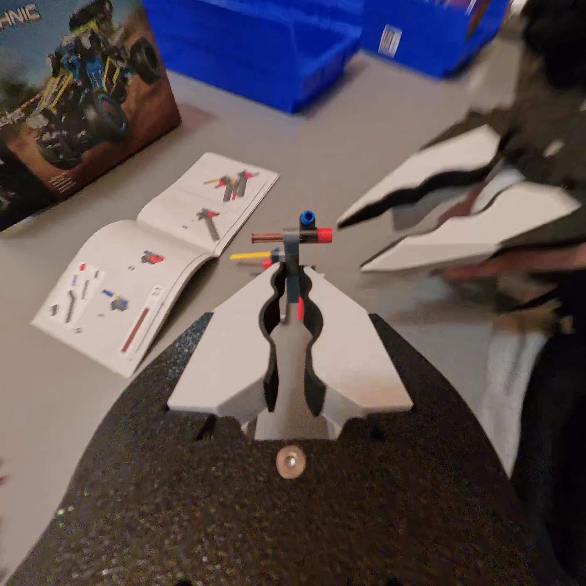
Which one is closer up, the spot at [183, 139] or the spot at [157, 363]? The spot at [157, 363]
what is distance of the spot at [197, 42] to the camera 0.354 m
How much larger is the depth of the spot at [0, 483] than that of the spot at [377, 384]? 0.090 m
